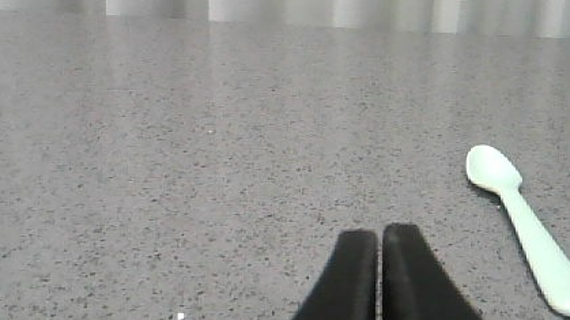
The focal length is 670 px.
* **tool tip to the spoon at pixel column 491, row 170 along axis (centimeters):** 27.0
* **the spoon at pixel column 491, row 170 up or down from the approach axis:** down
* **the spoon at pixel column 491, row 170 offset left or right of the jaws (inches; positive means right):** 3.0
